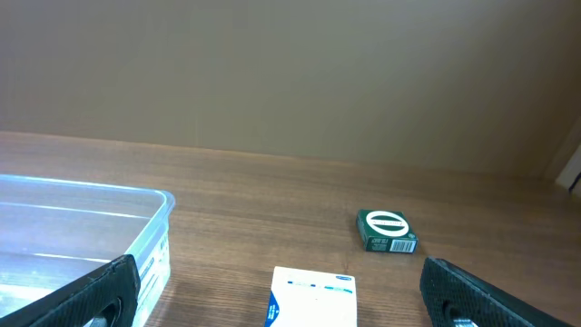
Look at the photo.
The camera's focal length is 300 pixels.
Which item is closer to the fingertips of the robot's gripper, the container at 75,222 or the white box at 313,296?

white box

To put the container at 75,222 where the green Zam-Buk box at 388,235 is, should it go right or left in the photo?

right

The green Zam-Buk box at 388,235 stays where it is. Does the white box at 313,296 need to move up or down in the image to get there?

up

